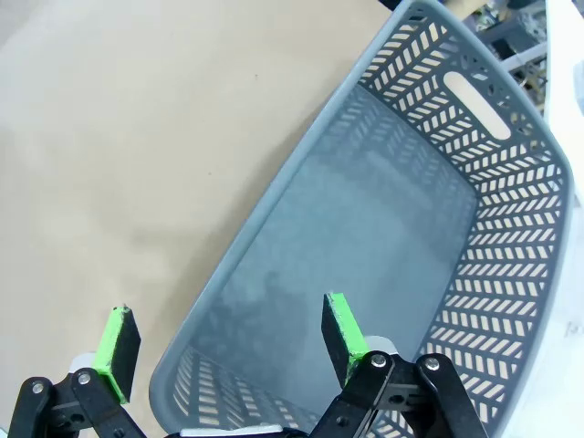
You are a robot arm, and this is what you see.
I'm wondering how far the surface at (297, 13) is from the surface at (230, 231). (Unit: cm)
Answer: My estimate is 22.8 cm.
What distance is the surface at (230, 231) from the camera at, in cm?
Answer: Estimated at 24.6 cm.
For this image, determine the depth of the surface at (393, 361). (Unit: cm)
Answer: Approximately 9.5 cm.
Tell me if the surface at (310, 411) is beyond 15 cm from the camera. Yes or no?
Answer: yes
Is the surface at (297, 13) located more distant from the camera compared to the surface at (40, 422)? Yes or no?
Answer: yes
